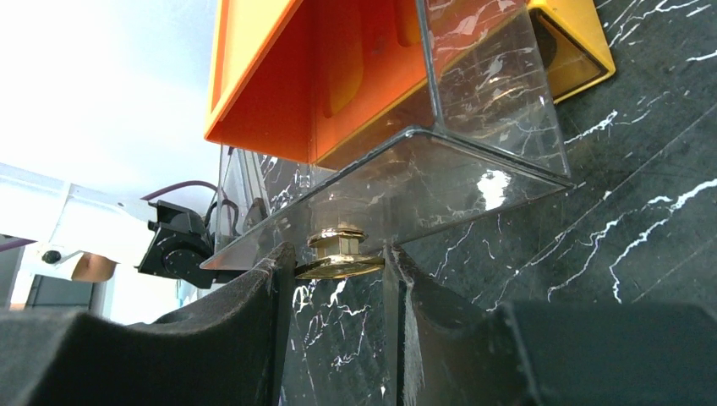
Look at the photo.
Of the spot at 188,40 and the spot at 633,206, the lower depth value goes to the spot at 633,206.
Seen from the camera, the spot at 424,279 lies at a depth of 0.102 m.
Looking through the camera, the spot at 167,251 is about 0.399 m away.
